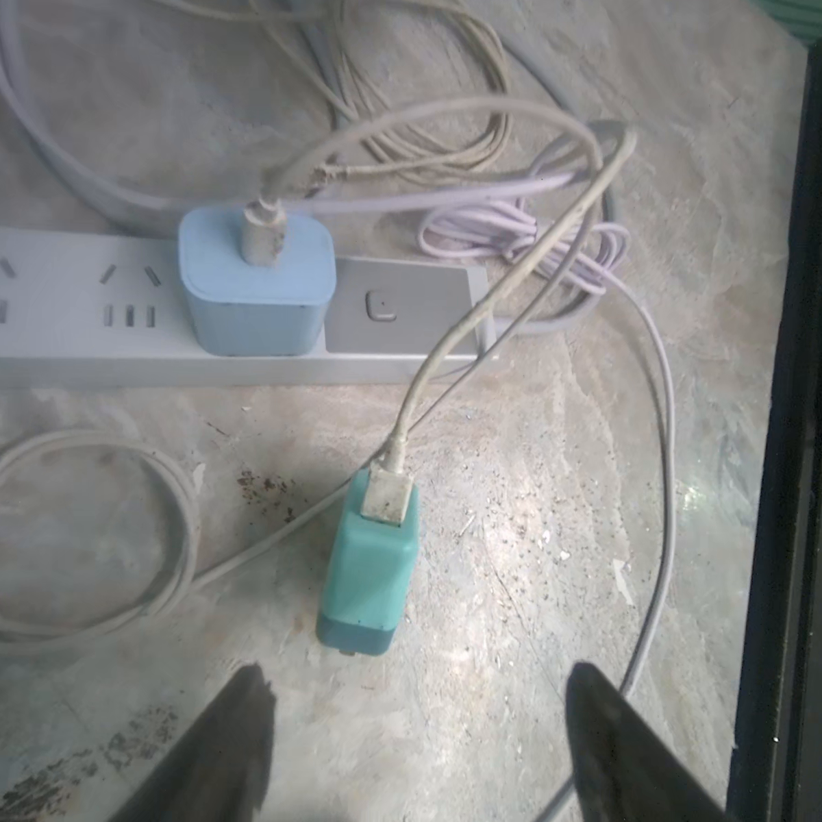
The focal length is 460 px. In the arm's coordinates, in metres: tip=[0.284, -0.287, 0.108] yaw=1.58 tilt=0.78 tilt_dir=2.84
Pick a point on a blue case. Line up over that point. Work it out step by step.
Blue case: at (257, 306)
Where the gripper would land: (366, 636)
Error right in the picture: about -0.039 m
Error up in the picture: about 0.091 m
Picture right, in the arm's axes = (cos(yaw), sin(yaw)) = (cos(1.58), sin(1.58)) = (-0.009, 1.000)
Picture up, in the arm's axes = (-sin(yaw), cos(yaw)) = (-1.000, -0.009)
Move = error right * picture right + error up * picture up = -0.039 * (-0.009, 1.000) + 0.091 * (-1.000, -0.009) = (-0.091, -0.040) m
New position = tip + move = (0.284, -0.287) + (-0.091, -0.040) = (0.193, -0.327) m
Distance to move = sqrt((-0.091)^2 + (-0.040)^2) = 0.099 m
Lined up before moving (within 0.02 m)? 0.099 >= 0.02, so no
